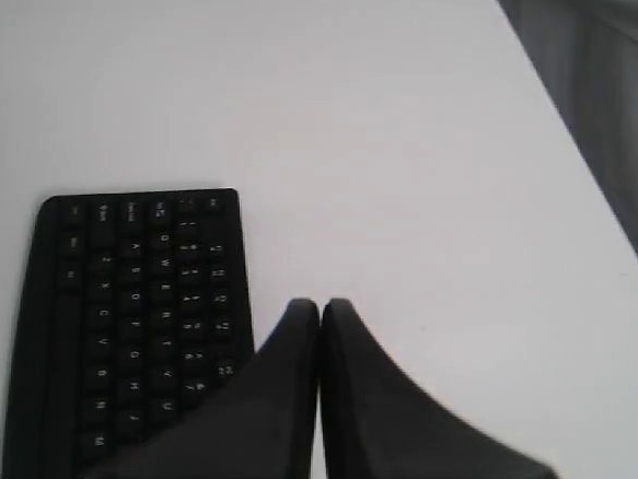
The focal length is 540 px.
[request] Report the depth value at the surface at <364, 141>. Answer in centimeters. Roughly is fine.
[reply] About 49 centimeters.
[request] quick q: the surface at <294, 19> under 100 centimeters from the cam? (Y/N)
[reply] Y.
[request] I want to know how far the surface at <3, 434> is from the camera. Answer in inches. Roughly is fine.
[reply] About 13 inches.
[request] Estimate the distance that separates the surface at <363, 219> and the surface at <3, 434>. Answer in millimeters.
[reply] About 288 millimeters.
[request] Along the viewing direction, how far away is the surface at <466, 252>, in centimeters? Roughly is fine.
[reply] About 46 centimeters.
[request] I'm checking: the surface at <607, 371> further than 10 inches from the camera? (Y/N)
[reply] Y.
